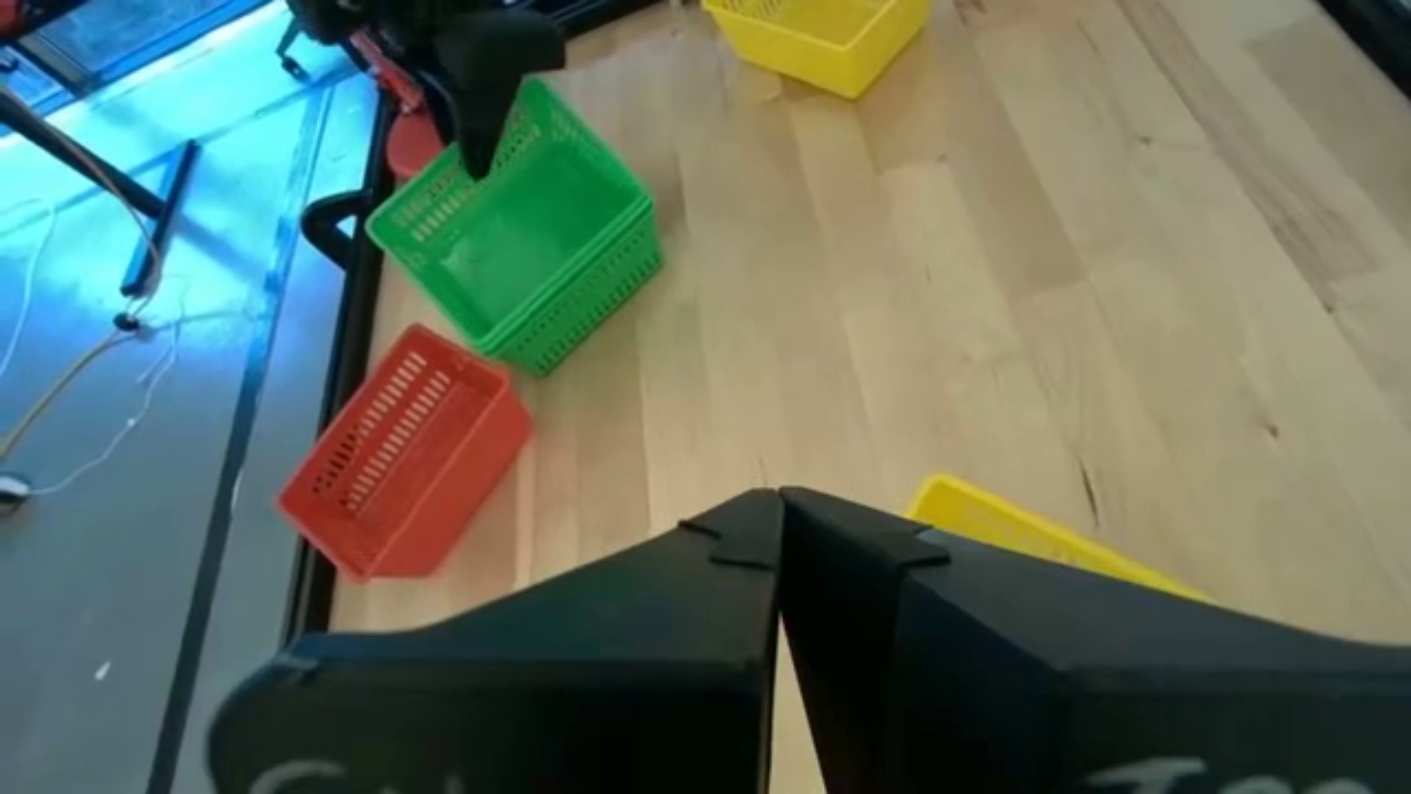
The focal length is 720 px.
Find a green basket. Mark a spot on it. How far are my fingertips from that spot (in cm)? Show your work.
Where the fingertips would meet: at (778, 528), depth ≈ 11.0 cm
Green basket: at (525, 245), depth ≈ 55.0 cm
Ahead = object depth − fingertip depth = 55.0 − 11.0 = 44.0 cm
Right of the fingertips ≈ -15.3 cm
Down from the fingertips ≈ -14.0 cm
Distance = √(ahead² + right² + down²) = √(44.0² + (-15.3)² + (-14.0)²) = 48.6 cm
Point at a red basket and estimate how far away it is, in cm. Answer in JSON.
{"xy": [393, 481], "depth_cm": 52.1}
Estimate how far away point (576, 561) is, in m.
0.442
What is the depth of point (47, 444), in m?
2.386
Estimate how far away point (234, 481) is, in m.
1.973
